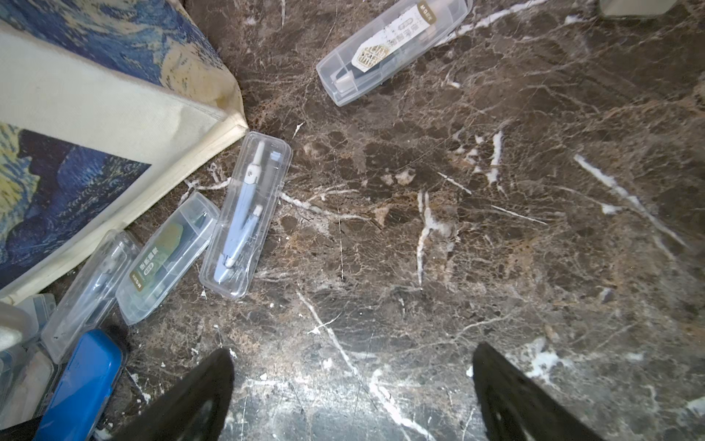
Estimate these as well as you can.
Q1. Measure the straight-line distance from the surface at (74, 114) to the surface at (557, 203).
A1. 0.314 metres.

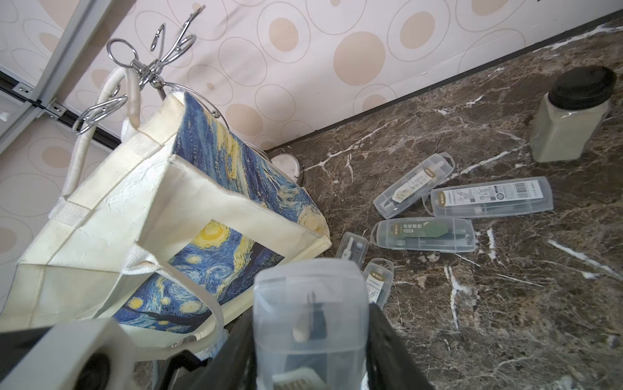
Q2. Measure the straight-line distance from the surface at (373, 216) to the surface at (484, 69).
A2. 0.325 metres.

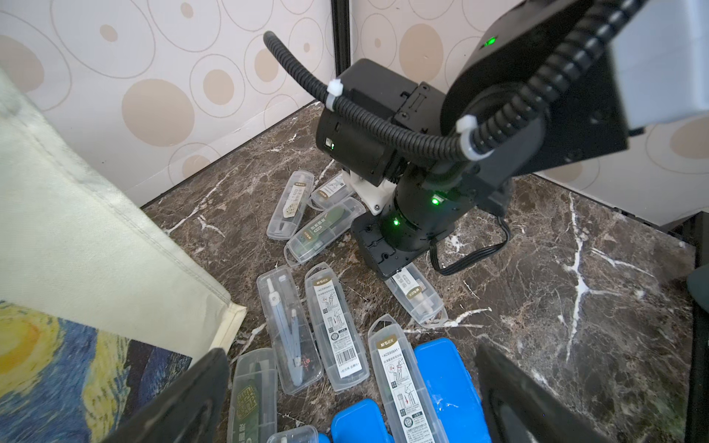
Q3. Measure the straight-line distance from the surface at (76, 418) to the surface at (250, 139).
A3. 0.495 metres.

